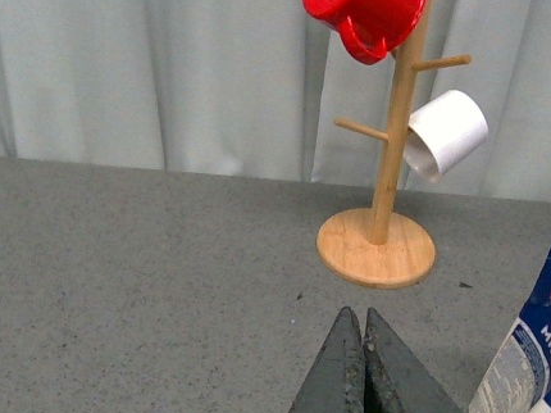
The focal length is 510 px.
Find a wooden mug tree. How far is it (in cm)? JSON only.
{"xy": [374, 246], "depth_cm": 55.1}
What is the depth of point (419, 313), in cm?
49.0
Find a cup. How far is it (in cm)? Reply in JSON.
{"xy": [449, 127], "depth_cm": 47.5}
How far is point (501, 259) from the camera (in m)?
0.57
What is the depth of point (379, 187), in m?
0.51
